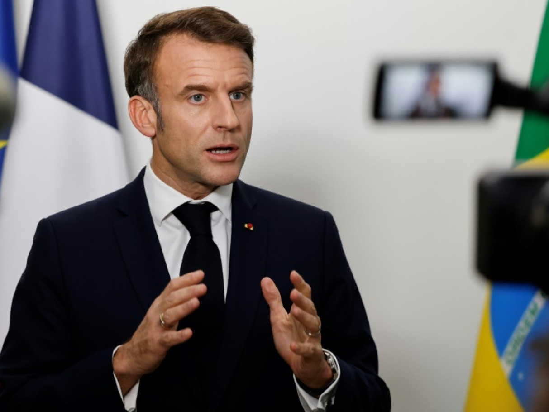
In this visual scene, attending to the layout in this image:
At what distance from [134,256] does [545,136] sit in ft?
6.12

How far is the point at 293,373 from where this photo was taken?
3.93 meters

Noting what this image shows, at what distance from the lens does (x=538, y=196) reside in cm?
175

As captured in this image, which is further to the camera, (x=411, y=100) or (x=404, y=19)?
(x=404, y=19)

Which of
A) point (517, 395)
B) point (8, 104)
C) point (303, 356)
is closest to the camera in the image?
point (8, 104)

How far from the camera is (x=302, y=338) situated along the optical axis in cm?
350

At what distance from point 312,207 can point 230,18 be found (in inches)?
22.9

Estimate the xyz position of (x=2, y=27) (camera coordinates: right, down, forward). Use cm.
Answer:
(-87, -57, 557)

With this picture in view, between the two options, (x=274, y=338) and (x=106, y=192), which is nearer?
(x=274, y=338)

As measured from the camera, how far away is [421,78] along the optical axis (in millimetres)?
1806

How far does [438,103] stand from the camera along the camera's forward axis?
184 centimetres

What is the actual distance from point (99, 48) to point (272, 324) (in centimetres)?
225

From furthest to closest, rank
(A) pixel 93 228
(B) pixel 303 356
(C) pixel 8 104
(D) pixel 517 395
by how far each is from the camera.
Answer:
(D) pixel 517 395, (A) pixel 93 228, (B) pixel 303 356, (C) pixel 8 104

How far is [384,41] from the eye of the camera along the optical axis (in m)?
5.91

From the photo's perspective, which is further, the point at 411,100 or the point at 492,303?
the point at 492,303

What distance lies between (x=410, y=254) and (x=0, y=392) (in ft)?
7.90

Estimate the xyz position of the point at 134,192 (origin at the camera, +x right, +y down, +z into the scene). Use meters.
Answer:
(-0.34, -0.03, 4.21)

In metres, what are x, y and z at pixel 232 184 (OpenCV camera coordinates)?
(-0.10, -0.05, 4.37)

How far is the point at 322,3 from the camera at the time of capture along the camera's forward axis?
5.92 m

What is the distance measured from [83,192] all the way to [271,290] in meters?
2.13

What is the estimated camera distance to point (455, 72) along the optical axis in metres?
1.80

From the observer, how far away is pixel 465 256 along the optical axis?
19.8ft

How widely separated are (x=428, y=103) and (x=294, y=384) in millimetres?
2199
